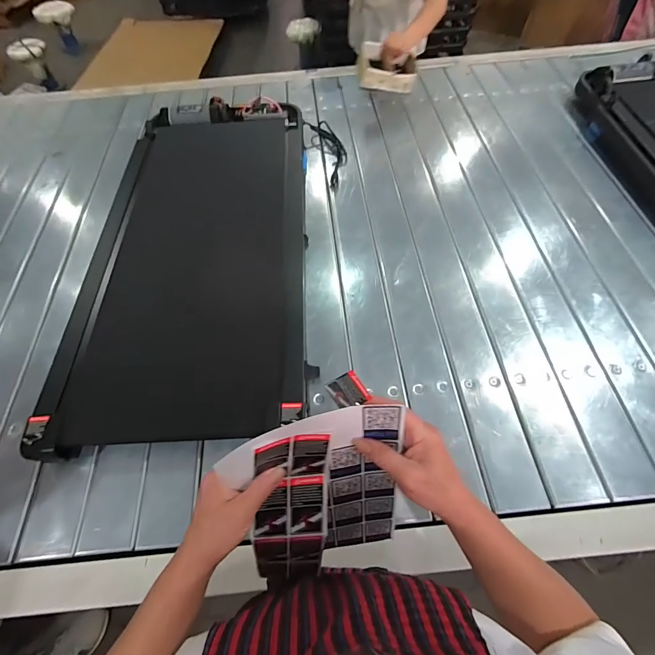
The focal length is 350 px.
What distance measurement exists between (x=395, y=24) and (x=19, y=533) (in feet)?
6.335

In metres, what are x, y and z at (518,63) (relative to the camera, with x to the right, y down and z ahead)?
(0.792, -1.094, 1.466)

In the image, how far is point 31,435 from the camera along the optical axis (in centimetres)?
62.7

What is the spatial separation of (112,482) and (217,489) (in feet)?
1.523

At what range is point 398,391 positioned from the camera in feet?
2.317

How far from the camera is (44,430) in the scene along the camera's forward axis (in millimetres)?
634

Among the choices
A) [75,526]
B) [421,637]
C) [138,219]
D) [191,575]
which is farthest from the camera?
[138,219]

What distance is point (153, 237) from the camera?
922mm

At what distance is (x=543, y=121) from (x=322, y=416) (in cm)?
141.2

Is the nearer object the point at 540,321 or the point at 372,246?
the point at 540,321

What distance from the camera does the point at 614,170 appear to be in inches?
42.74

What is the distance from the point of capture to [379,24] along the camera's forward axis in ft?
4.720

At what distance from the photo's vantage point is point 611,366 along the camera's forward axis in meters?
0.737

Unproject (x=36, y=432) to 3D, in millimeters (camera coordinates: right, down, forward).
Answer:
(-518, 188, 630)

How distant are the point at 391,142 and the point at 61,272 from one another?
1034mm

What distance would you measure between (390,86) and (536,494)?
46.81 inches

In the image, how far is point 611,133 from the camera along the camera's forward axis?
42.74 inches

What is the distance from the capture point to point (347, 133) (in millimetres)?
1184

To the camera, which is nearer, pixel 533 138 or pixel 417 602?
pixel 417 602

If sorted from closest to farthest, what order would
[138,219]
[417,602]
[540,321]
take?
1. [417,602]
2. [540,321]
3. [138,219]

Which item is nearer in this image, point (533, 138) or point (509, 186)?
point (509, 186)

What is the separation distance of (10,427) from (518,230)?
128.4cm

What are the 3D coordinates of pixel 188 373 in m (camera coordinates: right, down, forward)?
(-0.383, 0.127, 0.976)
